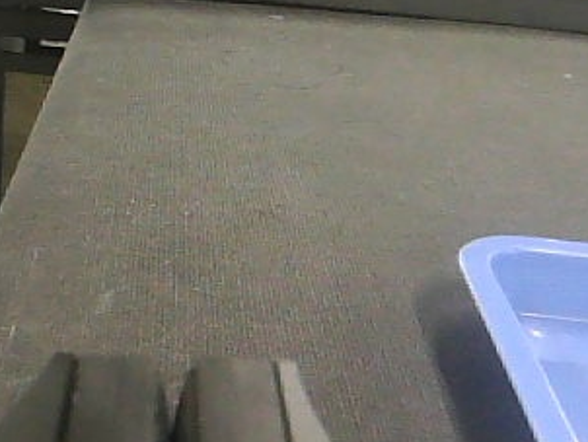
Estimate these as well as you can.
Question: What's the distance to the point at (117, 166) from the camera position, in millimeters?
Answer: 558 millimeters

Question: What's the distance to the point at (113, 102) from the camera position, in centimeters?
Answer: 66.7 centimeters

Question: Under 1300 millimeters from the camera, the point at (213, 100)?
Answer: Yes

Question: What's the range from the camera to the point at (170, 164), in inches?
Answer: 22.5 inches

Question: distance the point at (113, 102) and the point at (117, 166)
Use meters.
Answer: 0.123 meters

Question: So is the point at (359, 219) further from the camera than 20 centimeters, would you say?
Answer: Yes

